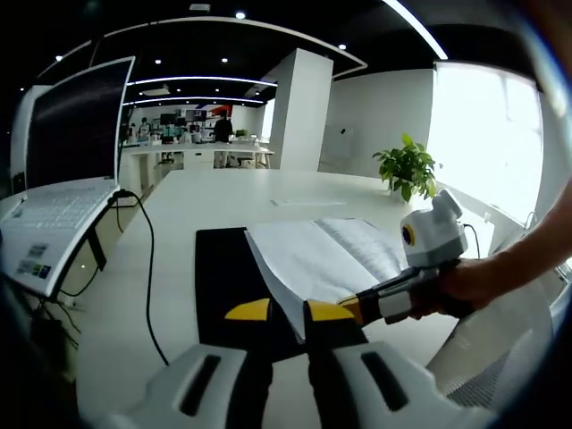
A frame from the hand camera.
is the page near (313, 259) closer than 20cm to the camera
nope
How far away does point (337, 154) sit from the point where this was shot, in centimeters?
343.6cm
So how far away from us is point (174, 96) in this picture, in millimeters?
4669mm
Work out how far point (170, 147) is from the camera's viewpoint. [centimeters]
215.6cm
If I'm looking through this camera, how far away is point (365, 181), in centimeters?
130.7cm
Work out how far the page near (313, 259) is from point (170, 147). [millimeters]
2683mm
